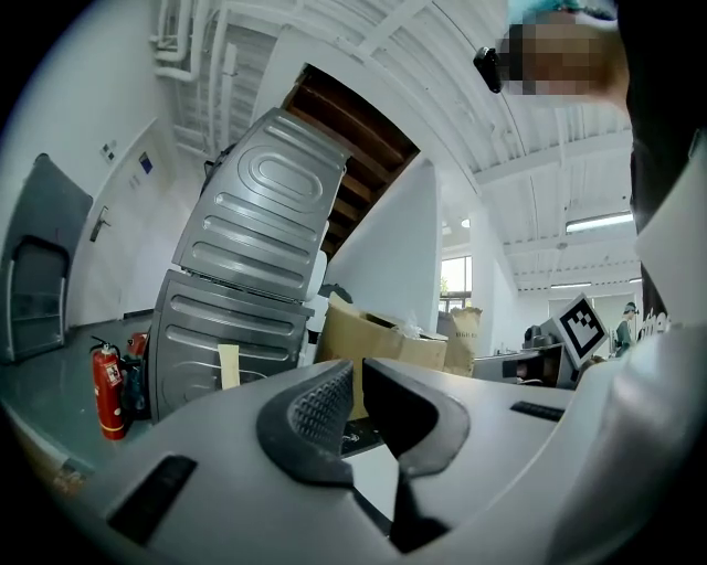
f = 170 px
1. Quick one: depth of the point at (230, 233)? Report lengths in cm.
45.8 cm.
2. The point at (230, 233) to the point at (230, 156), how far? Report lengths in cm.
31.3 cm.
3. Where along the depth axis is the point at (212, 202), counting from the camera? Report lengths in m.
0.420 m.
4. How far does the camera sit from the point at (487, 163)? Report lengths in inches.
52.0 in.
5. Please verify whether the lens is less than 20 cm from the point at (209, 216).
Nope.
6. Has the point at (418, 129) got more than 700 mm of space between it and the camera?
Yep.
